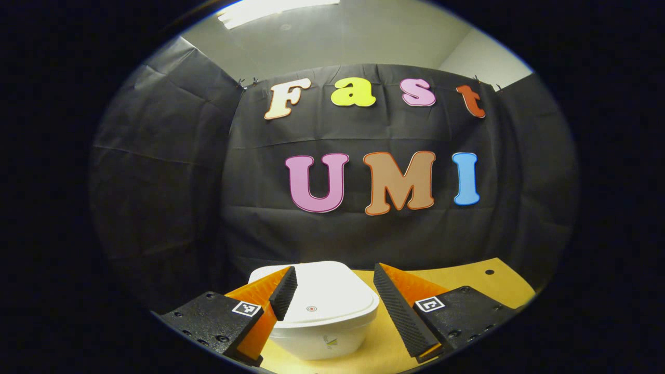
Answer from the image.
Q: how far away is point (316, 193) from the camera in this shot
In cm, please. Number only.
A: 73.3
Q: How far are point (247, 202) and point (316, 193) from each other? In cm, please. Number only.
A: 40.1
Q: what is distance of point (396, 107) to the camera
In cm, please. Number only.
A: 64.8
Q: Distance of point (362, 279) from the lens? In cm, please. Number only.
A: 60.5
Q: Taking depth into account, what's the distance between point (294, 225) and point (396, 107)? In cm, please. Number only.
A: 80.5
